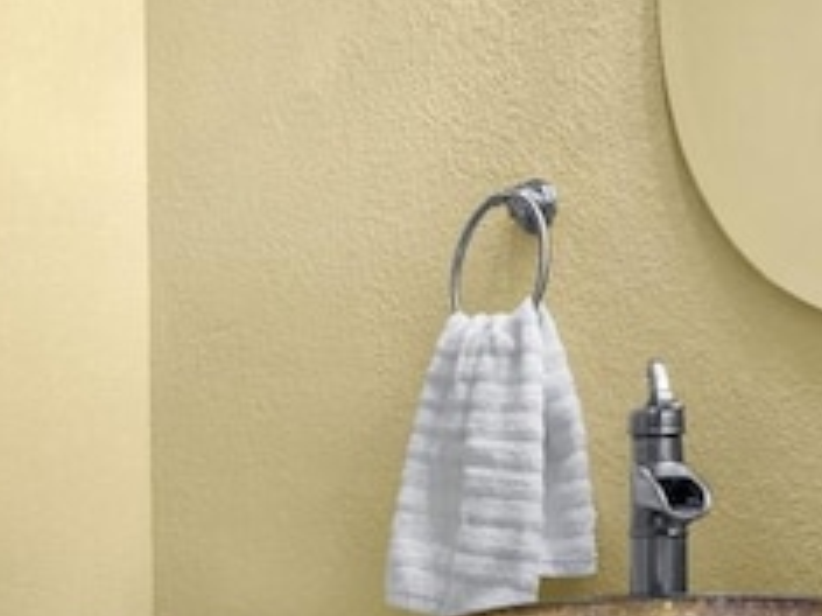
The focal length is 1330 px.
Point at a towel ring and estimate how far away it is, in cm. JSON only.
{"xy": [526, 215], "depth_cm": 120.5}
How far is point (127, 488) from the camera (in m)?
1.668
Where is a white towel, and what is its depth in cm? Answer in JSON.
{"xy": [491, 470], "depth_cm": 111.9}
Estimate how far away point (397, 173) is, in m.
1.369
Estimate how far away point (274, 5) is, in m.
1.507
